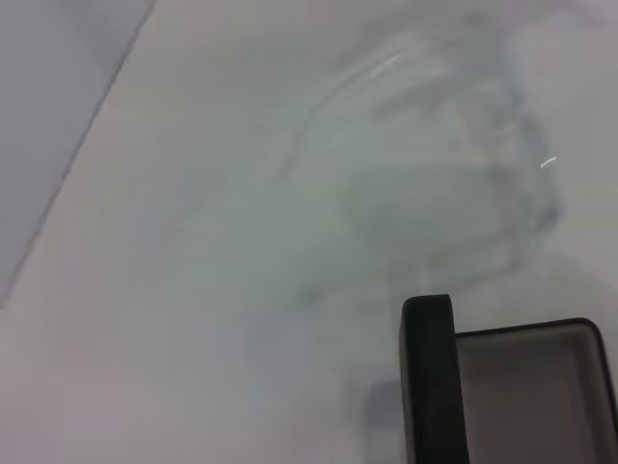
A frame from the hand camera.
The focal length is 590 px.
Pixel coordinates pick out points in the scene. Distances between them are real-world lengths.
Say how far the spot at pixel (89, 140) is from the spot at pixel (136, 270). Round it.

Just about 13 cm.

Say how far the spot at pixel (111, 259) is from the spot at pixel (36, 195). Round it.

Just about 8 cm.

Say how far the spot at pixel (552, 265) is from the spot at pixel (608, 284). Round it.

Just about 3 cm.

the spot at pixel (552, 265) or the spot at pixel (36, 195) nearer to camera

Should be the spot at pixel (552, 265).

